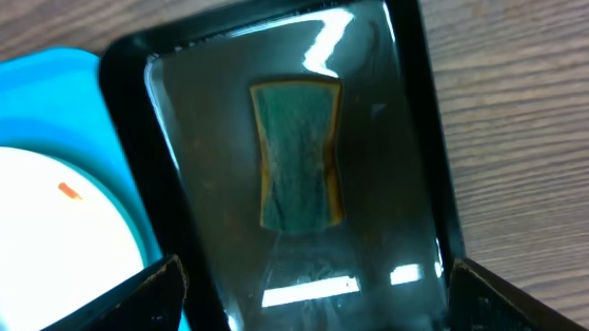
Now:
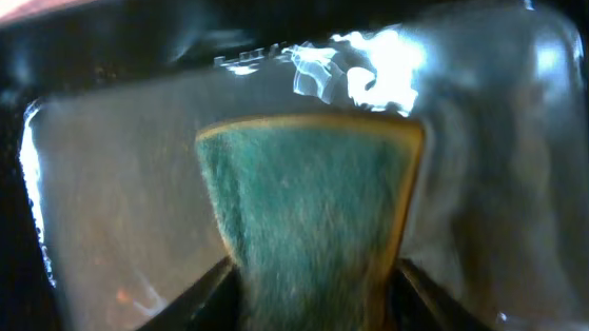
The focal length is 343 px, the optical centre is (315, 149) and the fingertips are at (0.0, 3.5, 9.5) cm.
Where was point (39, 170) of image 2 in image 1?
[155, 92]
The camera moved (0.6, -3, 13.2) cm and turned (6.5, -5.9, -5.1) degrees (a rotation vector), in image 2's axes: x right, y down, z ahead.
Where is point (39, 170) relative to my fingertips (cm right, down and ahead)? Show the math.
Match in image 1: (155, 92)
Lens distortion: small
With the camera's turn undone = (155, 92) rotated by (-6.5, 5.9, 5.1) degrees = (202, 121)
Parallax in x = 202 − 39 = 163 px
Pixels from centre = 202 − 315 = -113 px
Depth = (focal length × move right − pixels from centre × move ahead) / parallax = (343 × 0.6 − (-113) × 13.2) / 163 = (205.8 − (-1491.6)) / 163 = 1697.4 / 163 = 10.4 cm
Right of the camera = (x − centre x) × depth / focal length = (39 − 315) × 10.4 / 343 = -8.4 cm
Down from the camera = (y − centre y) × depth / focal length = (170 − 149) × 10.4 / 343 = 0.6 cm
Offset = (right, down, depth) − fingertips = (-8.4, 0.6, 10.4) − (0.0, 3.5, 9.5) = (-8.4, -2.9, 0.9) cm
Between the fingers? no
